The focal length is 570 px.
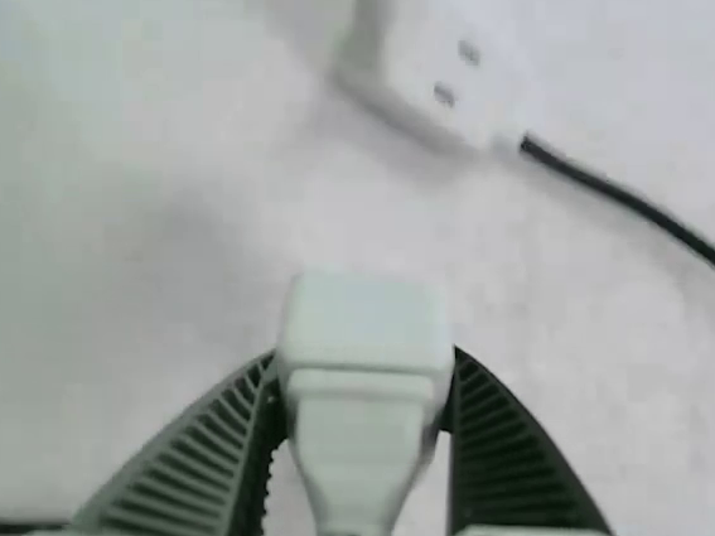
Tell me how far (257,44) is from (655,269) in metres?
0.124

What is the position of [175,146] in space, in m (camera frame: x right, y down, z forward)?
(-0.048, -0.032, 0.148)

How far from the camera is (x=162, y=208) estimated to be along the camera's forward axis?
151mm

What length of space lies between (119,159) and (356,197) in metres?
0.063

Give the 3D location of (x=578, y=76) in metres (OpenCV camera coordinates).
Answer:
(0.057, -0.050, 0.151)

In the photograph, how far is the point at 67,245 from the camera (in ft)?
0.496

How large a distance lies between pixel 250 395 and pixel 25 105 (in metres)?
0.099

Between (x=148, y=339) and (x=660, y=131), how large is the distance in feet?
0.491

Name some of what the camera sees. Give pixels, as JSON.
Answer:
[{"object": "white outlet socket", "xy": [428, 67]}, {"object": "black cord", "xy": [637, 204]}]

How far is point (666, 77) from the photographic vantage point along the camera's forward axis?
15.3cm

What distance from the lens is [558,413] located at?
6.78 inches

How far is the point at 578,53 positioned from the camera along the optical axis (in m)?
0.150

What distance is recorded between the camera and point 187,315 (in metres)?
0.157

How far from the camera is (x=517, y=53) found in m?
0.147

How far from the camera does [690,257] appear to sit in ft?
0.542
